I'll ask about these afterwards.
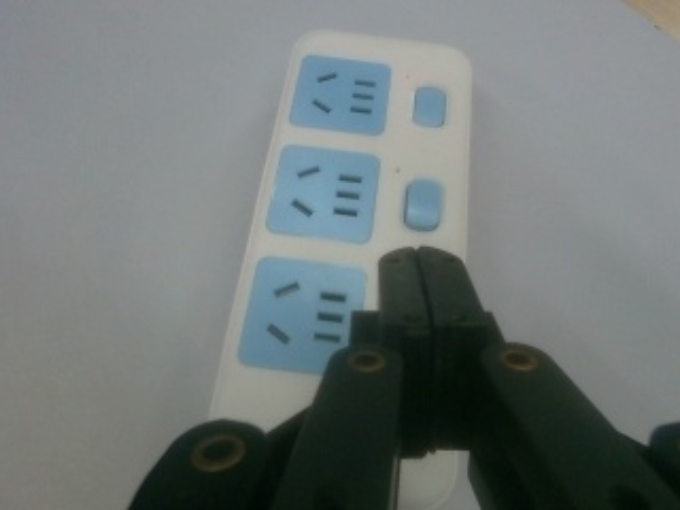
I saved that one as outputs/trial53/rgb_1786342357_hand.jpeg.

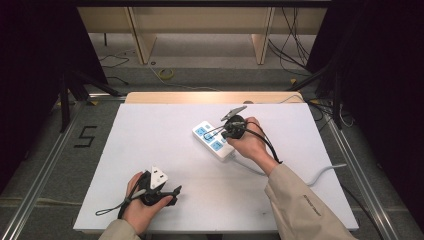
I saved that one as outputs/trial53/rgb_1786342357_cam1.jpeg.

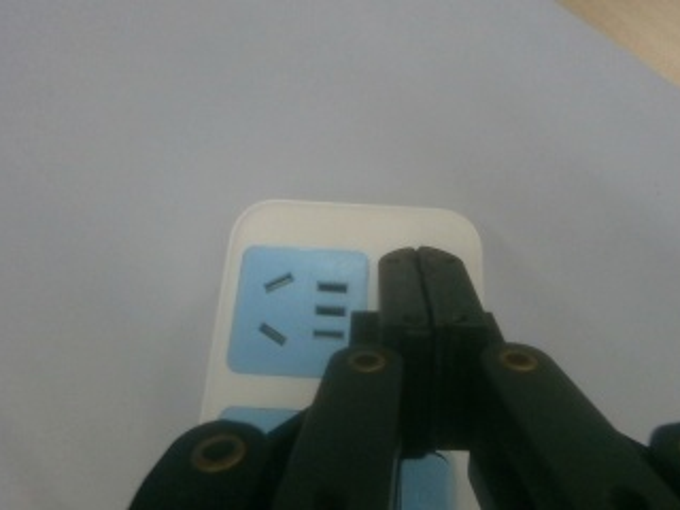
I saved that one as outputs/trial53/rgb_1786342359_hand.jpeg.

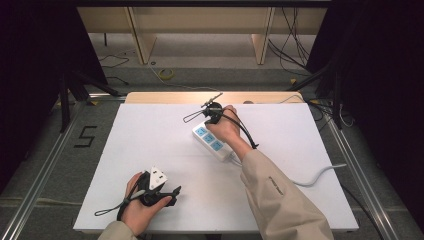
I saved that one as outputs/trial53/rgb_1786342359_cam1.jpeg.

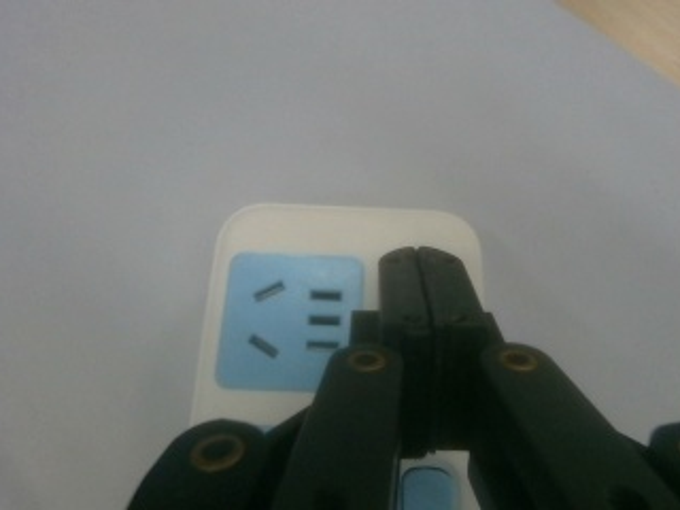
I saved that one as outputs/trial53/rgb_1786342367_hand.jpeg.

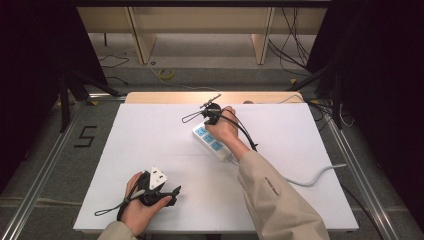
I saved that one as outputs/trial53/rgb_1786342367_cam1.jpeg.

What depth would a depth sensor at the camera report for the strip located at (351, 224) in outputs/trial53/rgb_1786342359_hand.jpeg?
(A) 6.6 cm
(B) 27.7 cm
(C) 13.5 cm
C
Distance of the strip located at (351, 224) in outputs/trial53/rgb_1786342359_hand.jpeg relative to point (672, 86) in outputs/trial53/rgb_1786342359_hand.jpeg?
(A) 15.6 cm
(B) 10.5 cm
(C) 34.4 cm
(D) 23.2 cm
A
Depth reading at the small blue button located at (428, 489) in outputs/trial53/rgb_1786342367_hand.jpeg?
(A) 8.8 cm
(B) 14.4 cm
A
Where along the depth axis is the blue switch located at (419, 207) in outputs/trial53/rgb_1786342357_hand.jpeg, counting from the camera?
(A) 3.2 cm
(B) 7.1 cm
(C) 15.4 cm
C
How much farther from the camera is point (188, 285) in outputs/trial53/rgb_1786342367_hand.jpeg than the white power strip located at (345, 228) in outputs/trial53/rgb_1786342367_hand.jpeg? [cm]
2.5 cm
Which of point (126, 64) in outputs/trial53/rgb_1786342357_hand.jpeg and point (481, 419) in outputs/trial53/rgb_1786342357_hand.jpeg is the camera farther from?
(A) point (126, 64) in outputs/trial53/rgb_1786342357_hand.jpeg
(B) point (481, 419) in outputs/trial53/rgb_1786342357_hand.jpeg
A
